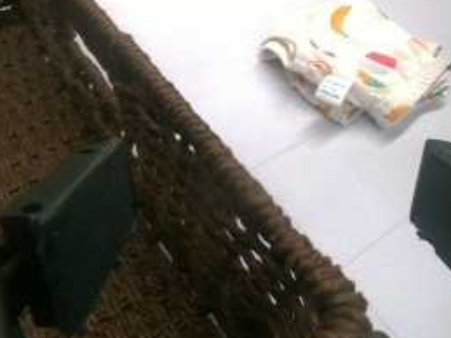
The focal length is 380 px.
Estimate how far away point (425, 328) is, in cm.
21.8
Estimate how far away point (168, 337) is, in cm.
19.6
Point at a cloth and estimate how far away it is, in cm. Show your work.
Location: (338, 39)
Opposite edges: (286, 19), (423, 105)
Size in pixels = sqrt((423 - 286)^2 + (105 - 19)^2) = 162 px
True size: about 14.2 cm
Depth = focal length * true size / size in pixels = 380 * 14.2 / 162 = 33.3 cm
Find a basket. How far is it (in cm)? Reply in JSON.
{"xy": [227, 323], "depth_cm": 18.8}
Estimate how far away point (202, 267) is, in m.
0.178
